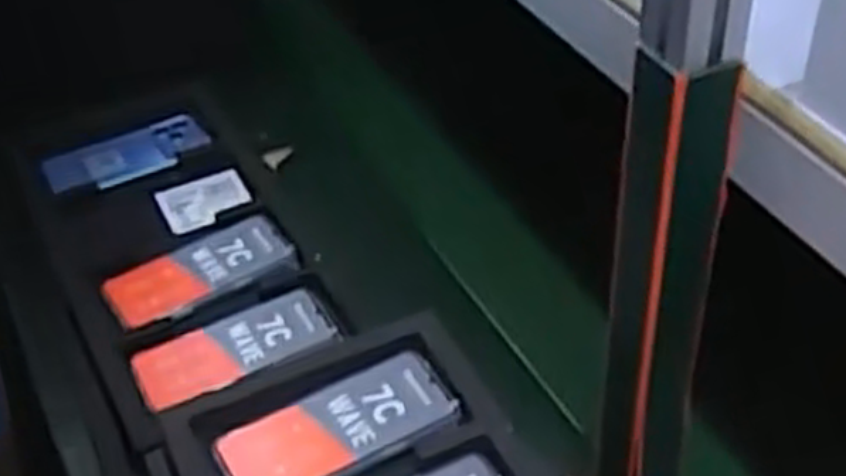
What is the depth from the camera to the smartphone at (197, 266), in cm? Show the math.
Edge pixels: (108, 308), (286, 239)
True span across the view ≈ 17.7 cm
Span in pixels = sqrt((286 - 108)^2 + (308 - 239)^2) = 191 px
Focal length ≈ 1100 px
Distance = focal length * true span / span in pixels = 1100 * 17.7 / 191 = 101.9 cm
